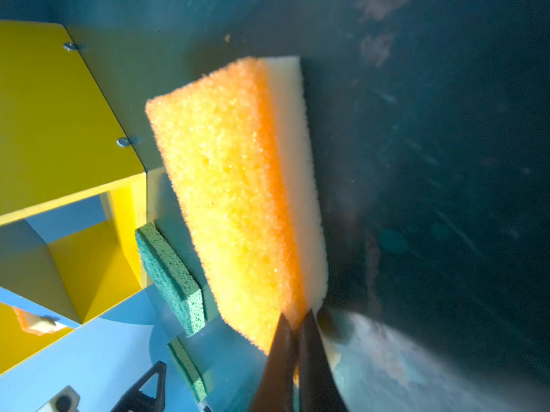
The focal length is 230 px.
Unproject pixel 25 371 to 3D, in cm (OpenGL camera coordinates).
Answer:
(-60.4, -37.5, -64.3)

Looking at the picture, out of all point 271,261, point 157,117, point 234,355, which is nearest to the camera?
point 271,261

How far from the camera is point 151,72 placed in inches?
5.69

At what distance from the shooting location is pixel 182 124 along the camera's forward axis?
93mm

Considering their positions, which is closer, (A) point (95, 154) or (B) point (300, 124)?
(B) point (300, 124)

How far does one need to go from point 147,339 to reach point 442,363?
0.905m

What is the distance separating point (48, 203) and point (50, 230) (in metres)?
0.650

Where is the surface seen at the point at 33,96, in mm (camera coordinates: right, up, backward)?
(-221, 94, -222)

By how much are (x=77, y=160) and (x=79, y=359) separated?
0.730 metres

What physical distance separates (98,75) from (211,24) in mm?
220

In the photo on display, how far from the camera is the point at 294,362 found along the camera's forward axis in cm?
7.9

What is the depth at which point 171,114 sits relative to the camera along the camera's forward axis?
97 millimetres

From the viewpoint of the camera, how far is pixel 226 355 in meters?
0.276

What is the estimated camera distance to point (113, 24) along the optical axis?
0.161 meters

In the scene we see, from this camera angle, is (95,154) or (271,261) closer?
(271,261)

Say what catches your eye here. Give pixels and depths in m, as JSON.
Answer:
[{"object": "orange sponge", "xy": [231, 199], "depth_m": 0.086}]

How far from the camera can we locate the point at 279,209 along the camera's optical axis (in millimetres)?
71

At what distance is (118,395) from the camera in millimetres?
730
